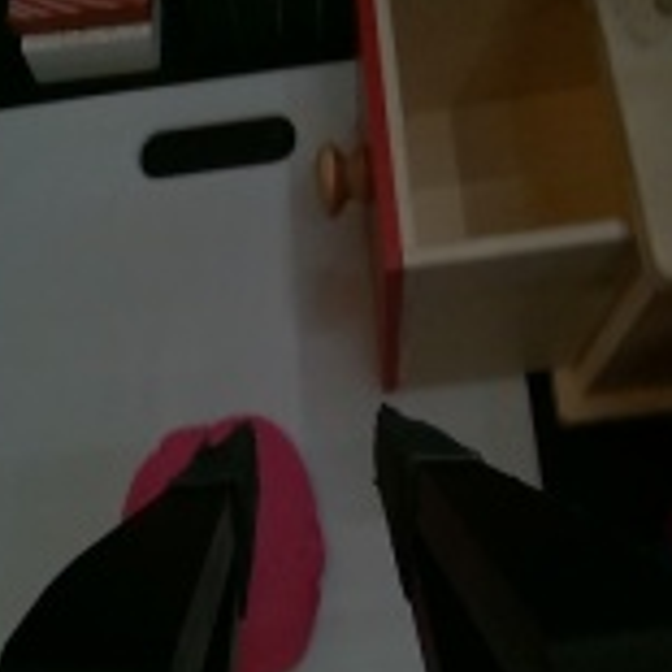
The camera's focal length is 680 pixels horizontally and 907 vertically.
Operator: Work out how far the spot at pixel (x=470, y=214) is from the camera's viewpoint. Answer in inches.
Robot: 13.1 inches
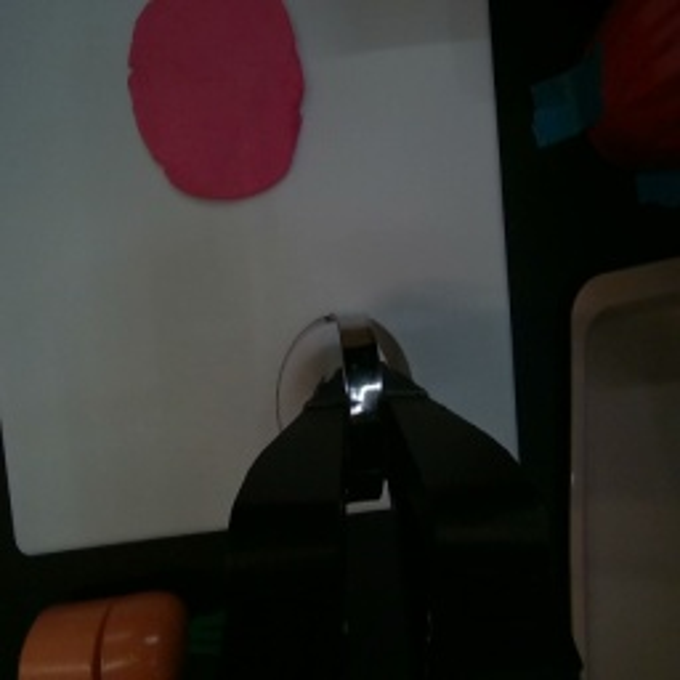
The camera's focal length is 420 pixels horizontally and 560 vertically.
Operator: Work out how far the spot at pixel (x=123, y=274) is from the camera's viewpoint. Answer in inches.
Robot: 8.4 inches
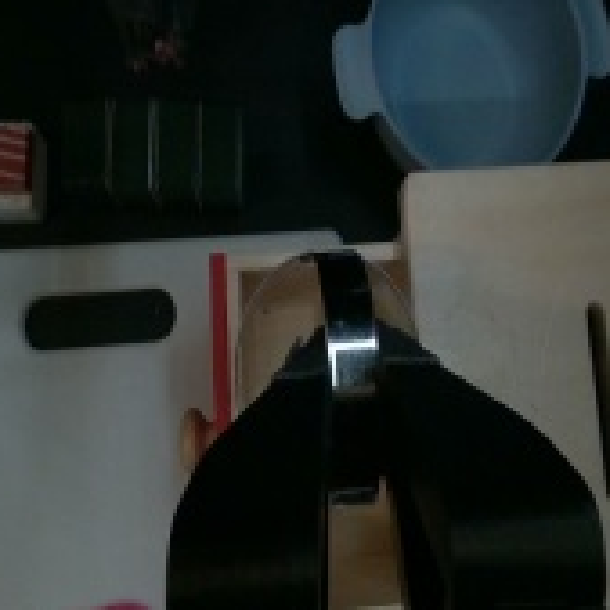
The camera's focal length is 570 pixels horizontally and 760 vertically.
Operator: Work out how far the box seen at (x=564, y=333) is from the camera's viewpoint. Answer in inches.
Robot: 9.1 inches
